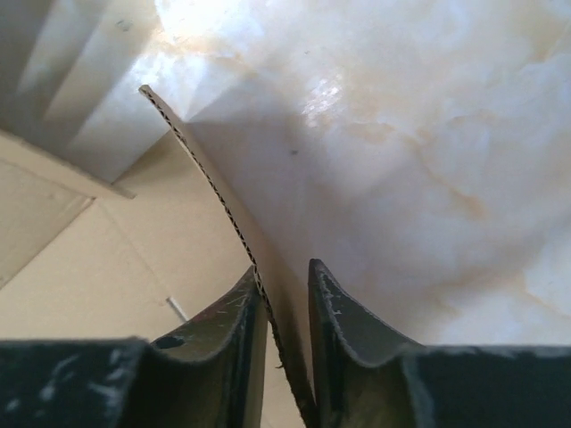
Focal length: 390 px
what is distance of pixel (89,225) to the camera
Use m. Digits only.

0.193

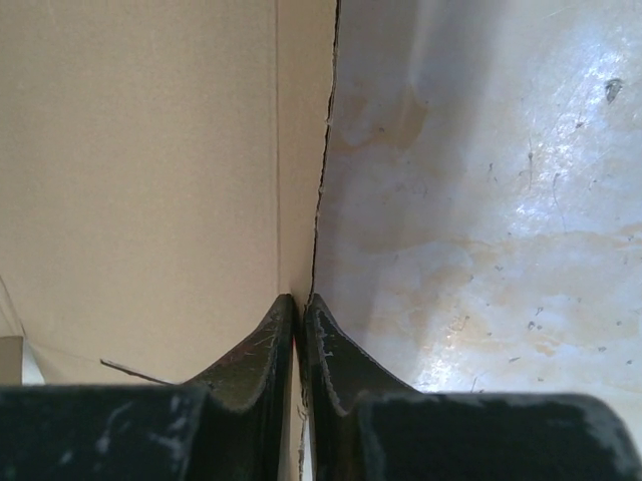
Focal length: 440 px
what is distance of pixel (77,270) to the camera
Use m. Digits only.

0.220

